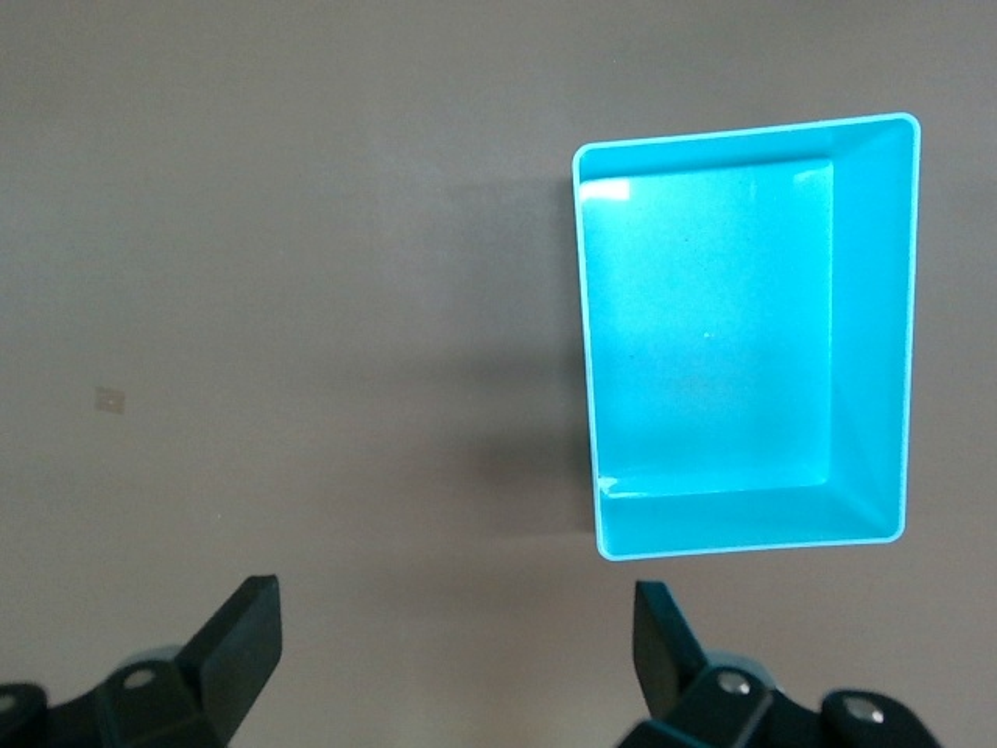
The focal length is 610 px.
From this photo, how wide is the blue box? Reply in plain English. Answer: The breadth of the blue box is about 25.2 cm.
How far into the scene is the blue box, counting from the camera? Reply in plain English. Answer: Seen from the camera, the blue box lies at a depth of 53.0 cm.
